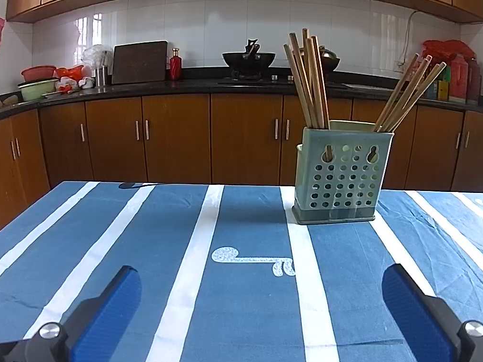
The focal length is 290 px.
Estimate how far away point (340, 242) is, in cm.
38.1
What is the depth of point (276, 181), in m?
1.638
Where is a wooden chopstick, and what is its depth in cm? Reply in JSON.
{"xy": [389, 104], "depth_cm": 35.2}
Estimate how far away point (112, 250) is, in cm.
33.4
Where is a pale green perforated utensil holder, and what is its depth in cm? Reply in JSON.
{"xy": [341, 162], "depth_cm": 39.1}
